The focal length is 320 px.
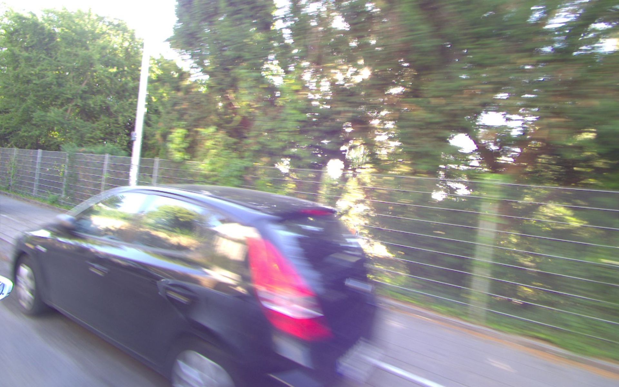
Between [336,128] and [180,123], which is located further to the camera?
[180,123]

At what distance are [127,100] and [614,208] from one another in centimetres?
1739

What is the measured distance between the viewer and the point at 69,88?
42.6 feet

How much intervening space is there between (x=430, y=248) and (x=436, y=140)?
160 centimetres

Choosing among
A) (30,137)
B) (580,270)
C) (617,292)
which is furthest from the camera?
(30,137)

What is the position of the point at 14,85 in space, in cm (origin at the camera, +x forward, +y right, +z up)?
(1281, -1192, 452)

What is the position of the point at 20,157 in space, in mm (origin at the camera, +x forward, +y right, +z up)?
(13281, -12112, 1786)

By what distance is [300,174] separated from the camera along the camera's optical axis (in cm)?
616

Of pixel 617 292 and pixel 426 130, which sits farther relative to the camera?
pixel 426 130

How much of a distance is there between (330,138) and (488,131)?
9.23 feet

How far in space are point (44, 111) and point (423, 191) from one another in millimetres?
15783

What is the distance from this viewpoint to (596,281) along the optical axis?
3.79 m

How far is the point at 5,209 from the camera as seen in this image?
958 centimetres

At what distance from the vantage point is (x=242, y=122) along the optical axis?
838 cm

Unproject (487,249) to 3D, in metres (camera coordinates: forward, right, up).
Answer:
(4.19, 2.33, -0.59)

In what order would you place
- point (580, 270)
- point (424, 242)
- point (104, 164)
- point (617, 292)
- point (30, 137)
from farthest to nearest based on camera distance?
point (30, 137), point (104, 164), point (424, 242), point (580, 270), point (617, 292)

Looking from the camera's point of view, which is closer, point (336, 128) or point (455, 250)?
point (455, 250)

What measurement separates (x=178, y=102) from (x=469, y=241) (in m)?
6.70

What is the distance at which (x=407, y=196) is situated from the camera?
4851 mm

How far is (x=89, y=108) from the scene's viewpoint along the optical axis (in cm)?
1359

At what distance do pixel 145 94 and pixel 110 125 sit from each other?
295 inches

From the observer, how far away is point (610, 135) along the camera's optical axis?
145 inches

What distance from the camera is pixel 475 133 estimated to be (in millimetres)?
4644
